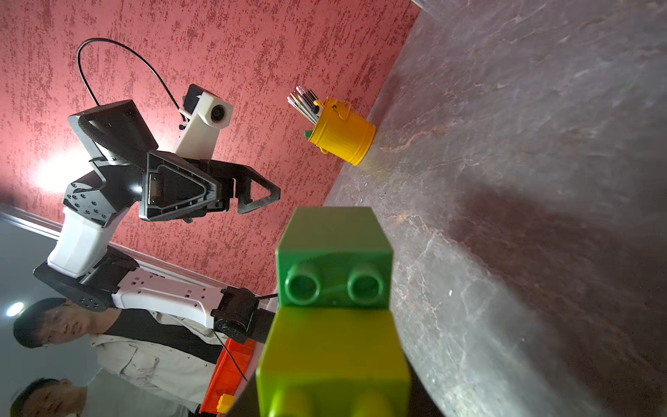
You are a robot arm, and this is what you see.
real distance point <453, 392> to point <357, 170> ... 390 millimetres
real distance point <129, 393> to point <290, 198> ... 1444 millimetres
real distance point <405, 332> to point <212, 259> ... 800 millimetres
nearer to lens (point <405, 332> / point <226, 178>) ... point <405, 332>
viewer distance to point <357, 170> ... 490 millimetres
